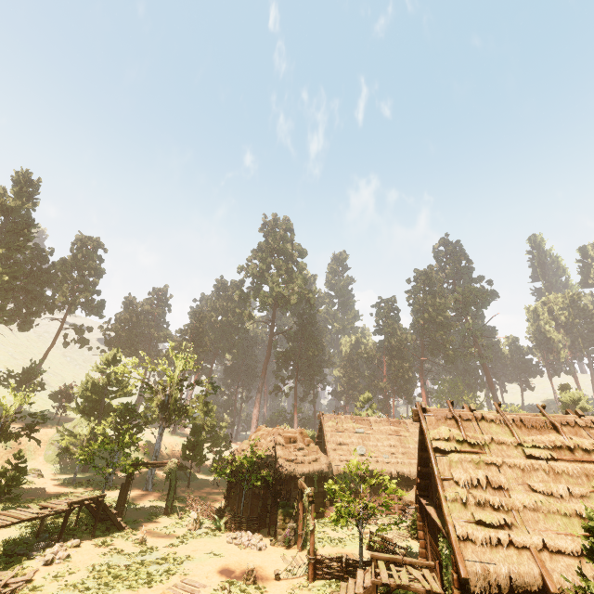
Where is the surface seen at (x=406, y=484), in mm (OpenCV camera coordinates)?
(9805, 16898, 26703)

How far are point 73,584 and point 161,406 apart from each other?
19.4 meters

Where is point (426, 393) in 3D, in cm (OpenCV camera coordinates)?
(3152, 2339, 7231)

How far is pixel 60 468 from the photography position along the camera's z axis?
34.2 metres

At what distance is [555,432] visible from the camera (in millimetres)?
12070

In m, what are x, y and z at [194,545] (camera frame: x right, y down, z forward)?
(-5.96, 14.43, 17.27)

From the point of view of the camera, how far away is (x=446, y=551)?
9.85m

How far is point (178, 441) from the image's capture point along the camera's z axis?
50.3 meters

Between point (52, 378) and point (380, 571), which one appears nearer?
point (380, 571)

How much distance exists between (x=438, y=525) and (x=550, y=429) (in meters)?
6.13

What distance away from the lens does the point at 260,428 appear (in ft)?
89.2

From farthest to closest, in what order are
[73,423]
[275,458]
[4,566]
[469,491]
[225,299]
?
[225,299] > [73,423] > [275,458] > [4,566] > [469,491]

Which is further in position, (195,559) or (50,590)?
(195,559)

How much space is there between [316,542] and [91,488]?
22.5 meters

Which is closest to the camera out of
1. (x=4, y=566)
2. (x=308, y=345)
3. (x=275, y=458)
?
(x=4, y=566)

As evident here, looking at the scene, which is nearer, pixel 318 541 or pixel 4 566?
pixel 4 566

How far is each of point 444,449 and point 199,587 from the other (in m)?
12.1

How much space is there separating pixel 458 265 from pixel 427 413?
72.6 meters

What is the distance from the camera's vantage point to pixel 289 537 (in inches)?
722

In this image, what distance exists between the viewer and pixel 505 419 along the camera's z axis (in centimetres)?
1267

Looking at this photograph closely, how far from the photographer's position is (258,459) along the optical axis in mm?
22875

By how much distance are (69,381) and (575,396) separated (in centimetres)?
10149

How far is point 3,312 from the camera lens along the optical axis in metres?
38.1
